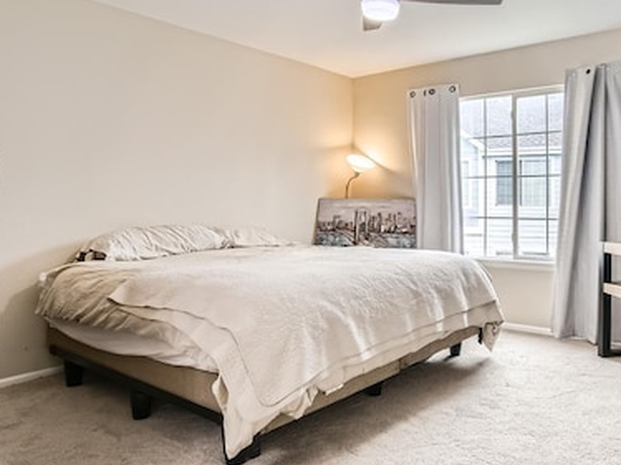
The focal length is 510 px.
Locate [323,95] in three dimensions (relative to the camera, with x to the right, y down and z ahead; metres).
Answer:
(0.15, -1.39, 5.08)

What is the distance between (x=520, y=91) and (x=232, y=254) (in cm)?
277

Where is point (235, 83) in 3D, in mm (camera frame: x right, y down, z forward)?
(-611, -1268, 4345)

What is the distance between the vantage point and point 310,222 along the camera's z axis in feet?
16.6

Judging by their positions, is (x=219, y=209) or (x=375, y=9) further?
(x=219, y=209)

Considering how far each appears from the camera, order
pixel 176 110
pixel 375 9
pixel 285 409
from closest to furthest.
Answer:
pixel 285 409, pixel 375 9, pixel 176 110

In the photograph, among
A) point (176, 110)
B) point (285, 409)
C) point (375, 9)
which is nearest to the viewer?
point (285, 409)

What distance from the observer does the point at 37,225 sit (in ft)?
10.8

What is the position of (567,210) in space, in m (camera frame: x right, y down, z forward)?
(2.04, -0.17, 3.80)

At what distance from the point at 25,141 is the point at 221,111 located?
1465 mm

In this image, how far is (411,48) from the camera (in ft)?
14.0

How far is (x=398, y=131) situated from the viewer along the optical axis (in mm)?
5011

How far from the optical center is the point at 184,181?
4039mm

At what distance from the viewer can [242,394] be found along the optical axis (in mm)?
1979

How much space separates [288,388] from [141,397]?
3.26 feet

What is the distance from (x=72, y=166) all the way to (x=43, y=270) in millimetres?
667

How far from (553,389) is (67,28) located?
370cm

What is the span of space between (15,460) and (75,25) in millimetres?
2535

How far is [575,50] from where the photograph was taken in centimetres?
377

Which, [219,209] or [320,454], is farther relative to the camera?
[219,209]

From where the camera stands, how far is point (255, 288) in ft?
7.28

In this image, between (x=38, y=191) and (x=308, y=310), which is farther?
(x=38, y=191)

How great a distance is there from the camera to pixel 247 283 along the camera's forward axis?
228 cm
